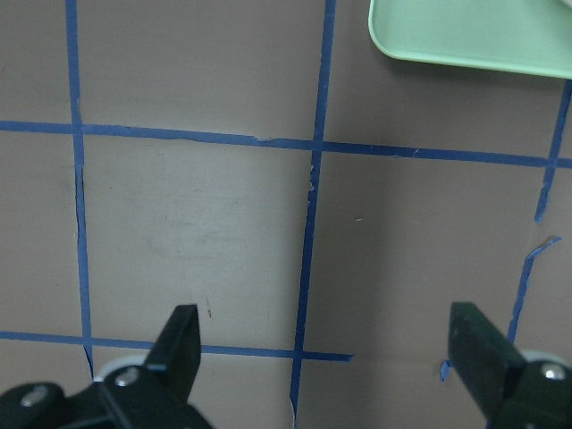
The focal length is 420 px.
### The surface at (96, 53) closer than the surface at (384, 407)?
yes

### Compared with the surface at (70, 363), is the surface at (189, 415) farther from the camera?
no

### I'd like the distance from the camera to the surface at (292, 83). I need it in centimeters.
The z-distance from the camera to the surface at (292, 83) is 40.3 centimeters.

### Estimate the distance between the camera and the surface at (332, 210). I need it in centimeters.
The distance between the lens and the surface at (332, 210) is 43.4 centimeters.

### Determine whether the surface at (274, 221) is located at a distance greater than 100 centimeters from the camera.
no

